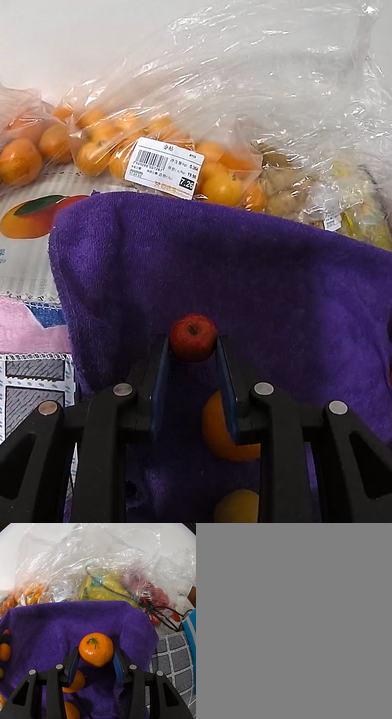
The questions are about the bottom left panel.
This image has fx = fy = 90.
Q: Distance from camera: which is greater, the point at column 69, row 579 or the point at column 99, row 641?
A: the point at column 69, row 579
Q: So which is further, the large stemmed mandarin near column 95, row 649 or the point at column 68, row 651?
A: the point at column 68, row 651
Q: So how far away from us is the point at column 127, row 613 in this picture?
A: around 5.3 in
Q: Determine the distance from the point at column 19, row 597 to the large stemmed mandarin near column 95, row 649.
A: around 13.7 in
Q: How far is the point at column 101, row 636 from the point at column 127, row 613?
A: around 2.2 in
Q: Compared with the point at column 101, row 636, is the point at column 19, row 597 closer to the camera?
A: no
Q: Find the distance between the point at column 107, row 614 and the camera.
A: around 6.0 in
